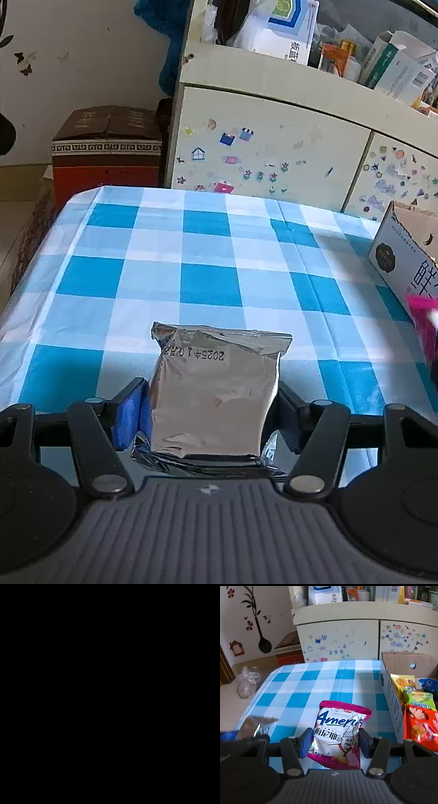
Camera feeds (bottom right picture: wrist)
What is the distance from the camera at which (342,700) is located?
0.326 m

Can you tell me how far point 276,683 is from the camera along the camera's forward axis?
434mm

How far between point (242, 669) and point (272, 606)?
1.551ft

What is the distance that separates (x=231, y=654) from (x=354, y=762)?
4.664 ft

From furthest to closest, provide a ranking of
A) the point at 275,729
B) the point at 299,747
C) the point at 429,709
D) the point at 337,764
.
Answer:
the point at 275,729 > the point at 429,709 > the point at 337,764 > the point at 299,747

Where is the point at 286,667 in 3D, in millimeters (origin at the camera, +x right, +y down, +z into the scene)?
(-163, -105, 509)

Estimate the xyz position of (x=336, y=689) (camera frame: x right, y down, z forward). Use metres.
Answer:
(0.019, -0.013, 0.358)

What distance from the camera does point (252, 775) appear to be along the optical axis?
4.8cm

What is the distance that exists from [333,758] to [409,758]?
0.078 m

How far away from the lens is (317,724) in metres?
0.146

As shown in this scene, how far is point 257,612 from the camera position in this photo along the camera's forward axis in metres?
0.805

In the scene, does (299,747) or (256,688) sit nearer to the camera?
(299,747)

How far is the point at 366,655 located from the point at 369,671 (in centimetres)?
7.7

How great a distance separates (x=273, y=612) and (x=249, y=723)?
0.908 m

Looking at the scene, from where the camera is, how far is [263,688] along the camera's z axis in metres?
0.427

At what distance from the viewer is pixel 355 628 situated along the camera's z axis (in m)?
0.392

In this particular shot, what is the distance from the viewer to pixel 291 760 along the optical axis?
0.217ft

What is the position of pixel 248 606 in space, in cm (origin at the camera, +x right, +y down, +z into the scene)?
(-61.2, -66.3, 76.4)

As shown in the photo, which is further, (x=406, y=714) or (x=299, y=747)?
(x=406, y=714)

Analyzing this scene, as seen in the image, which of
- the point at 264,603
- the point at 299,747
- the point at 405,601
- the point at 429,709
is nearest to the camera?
the point at 299,747

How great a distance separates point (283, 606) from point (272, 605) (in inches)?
3.27

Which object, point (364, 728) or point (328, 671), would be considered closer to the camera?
point (364, 728)

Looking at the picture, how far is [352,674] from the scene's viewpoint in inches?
15.95
